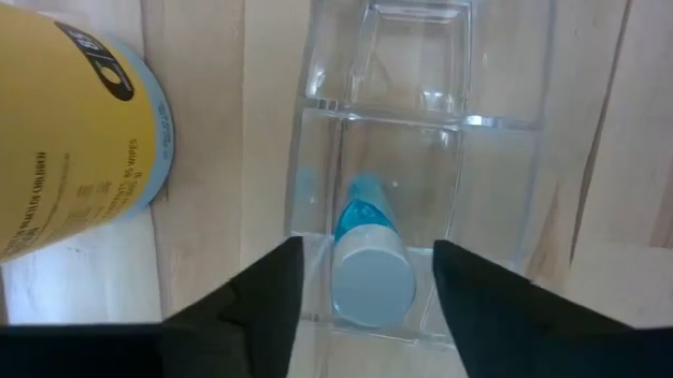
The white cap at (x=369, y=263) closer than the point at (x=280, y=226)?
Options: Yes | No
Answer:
Yes
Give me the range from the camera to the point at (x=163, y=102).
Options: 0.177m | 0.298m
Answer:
0.177m
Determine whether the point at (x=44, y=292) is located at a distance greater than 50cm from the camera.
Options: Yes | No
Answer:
No
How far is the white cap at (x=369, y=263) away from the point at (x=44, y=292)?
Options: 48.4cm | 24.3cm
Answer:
24.3cm
